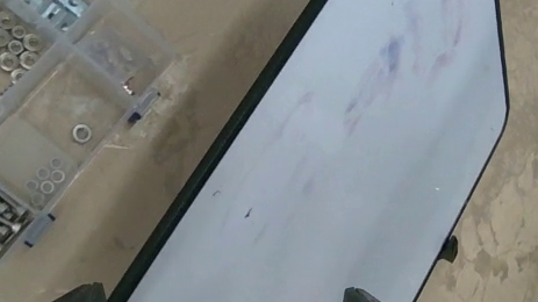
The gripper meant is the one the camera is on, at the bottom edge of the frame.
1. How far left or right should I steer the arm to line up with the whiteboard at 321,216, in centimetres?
right: 5.0
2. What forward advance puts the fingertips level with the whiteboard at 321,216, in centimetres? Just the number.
10.8
